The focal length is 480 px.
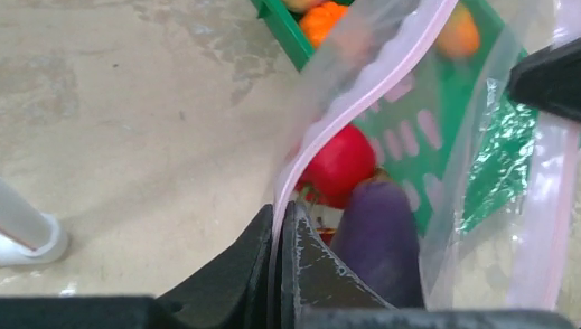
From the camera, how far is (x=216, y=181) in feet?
1.54

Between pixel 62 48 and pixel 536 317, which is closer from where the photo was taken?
pixel 536 317

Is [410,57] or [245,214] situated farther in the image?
[245,214]

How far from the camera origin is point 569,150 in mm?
161

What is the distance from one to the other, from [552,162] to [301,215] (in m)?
0.10

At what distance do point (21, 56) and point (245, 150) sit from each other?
0.776 ft

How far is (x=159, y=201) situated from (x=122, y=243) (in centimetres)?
4.7

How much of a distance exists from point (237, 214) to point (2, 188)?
0.22 m

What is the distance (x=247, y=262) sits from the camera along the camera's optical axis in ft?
0.31

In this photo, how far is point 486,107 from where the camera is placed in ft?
0.56

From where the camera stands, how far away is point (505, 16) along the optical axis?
159mm

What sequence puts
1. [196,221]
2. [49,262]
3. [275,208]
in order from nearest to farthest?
[275,208]
[49,262]
[196,221]

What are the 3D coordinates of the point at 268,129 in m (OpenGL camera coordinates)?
(-0.023, 0.037, -0.500)

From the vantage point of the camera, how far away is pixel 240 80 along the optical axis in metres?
0.51

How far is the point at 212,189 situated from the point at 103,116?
0.13 metres

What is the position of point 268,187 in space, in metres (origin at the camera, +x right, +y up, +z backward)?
(-0.021, -0.021, -0.466)

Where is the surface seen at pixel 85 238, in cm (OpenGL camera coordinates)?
(-17.7, -6.4, -42.8)

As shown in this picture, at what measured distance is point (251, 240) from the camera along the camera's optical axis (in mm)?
108

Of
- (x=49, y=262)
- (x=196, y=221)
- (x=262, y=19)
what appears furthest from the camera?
(x=262, y=19)

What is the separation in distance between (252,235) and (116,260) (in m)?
0.35

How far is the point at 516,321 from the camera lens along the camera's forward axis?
3.3 centimetres

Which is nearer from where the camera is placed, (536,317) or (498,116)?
(536,317)

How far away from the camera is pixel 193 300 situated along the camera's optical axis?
76 mm
